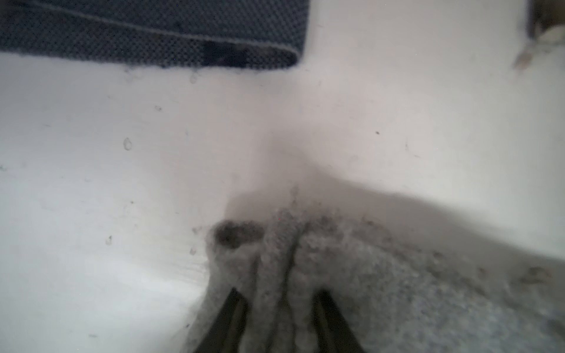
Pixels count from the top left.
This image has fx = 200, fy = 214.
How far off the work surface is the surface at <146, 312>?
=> Roughly 0 mm.
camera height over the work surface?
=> Roughly 97 mm.
